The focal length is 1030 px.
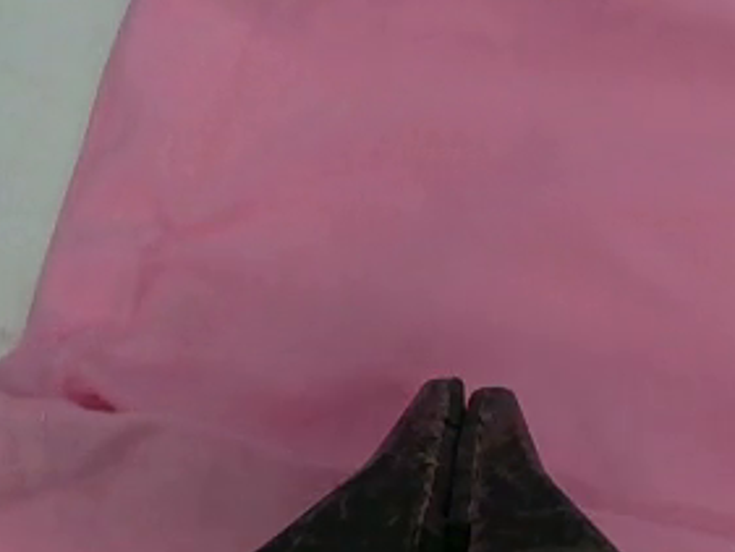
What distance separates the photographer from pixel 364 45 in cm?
20.8

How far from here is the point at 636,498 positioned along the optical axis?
6.96 inches

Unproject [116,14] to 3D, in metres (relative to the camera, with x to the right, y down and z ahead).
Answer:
(-0.051, -0.054, 0.222)

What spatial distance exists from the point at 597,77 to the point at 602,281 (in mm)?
41

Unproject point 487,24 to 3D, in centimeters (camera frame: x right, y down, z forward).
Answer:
(2.4, -5.0, 20.3)

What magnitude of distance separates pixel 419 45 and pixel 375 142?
2.2 cm

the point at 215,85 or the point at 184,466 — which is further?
the point at 215,85

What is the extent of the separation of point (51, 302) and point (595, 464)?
0.107 m

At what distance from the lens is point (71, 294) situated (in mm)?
204

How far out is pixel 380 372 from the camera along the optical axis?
188 millimetres

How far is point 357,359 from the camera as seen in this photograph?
0.621 feet

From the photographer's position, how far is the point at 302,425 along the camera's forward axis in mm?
190

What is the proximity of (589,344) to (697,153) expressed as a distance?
0.042 meters

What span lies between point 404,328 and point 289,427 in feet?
0.091

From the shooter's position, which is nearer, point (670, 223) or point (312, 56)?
point (670, 223)

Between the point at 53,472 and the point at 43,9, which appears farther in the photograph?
the point at 43,9

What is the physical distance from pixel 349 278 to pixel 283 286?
12mm

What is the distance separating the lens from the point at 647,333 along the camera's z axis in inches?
7.20

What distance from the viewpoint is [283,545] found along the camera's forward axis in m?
0.090

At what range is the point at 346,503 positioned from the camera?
100mm

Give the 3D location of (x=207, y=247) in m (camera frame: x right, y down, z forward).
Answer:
(-0.030, -0.005, 0.202)
